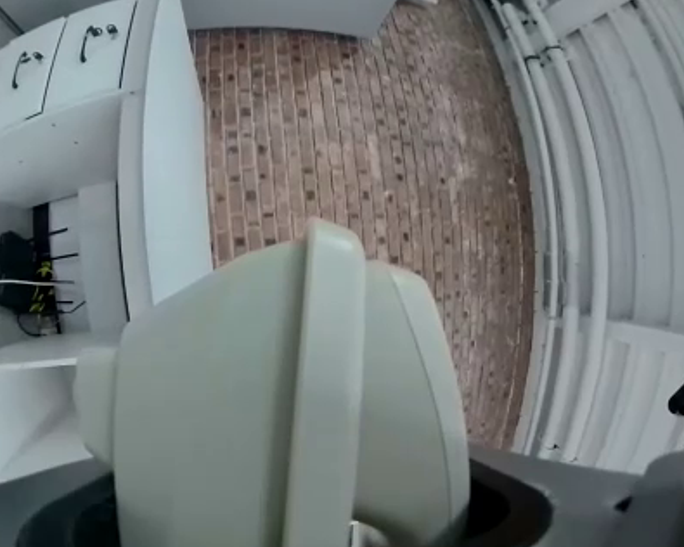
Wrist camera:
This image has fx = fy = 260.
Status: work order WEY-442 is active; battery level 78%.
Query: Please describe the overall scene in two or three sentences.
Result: A large, pale, smooth object with a raised ridge fills the lower centre of a wide-angle view. Behind it is a brick surface, with white cabinetry and open shelving on the left and white pipes running beside white panelling on the right. A dark item with cables sits in one of the open compartments.
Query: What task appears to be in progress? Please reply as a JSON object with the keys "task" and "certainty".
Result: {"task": "possibly holding or moving a large pale object close to the camera", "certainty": "low"}
Query: Given the surface at (225, 525) and the point seen at (168, 142), return the one farther from the camera.
Result: It's the point seen at (168, 142).
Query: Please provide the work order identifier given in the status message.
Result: WEY-442
Query: The point seen at (253, 469) is it farther from camera than the surface at (310, 168)?
Result: No.
Query: Please determine how far apart the point seen at (253, 469) and the point seen at (168, 142) are. (in centimeters)
Result: Approximately 64.5 cm.
Query: Tell me the distance from the camera to the surface at (387, 409). (in centimeters)
Result: It's 6.3 cm away.
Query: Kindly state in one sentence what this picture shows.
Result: The picture shows a pale, rounded object close to the camera, in a room with a brick surface, white cabinets and white pipes.
